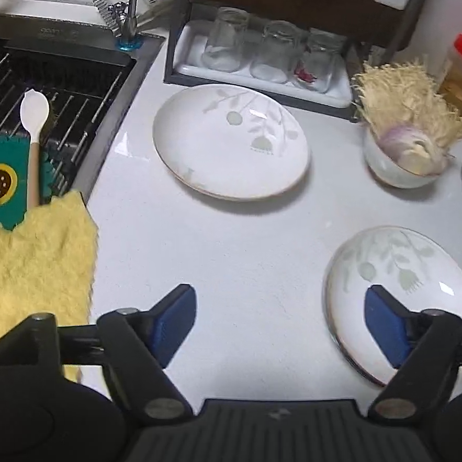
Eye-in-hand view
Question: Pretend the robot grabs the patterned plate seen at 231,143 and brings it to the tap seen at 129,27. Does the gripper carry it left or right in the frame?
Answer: left

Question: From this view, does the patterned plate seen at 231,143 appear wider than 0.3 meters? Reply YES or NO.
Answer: NO

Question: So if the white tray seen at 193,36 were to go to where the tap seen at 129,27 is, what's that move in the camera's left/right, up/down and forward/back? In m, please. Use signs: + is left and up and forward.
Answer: +0.090, +0.001, -0.057

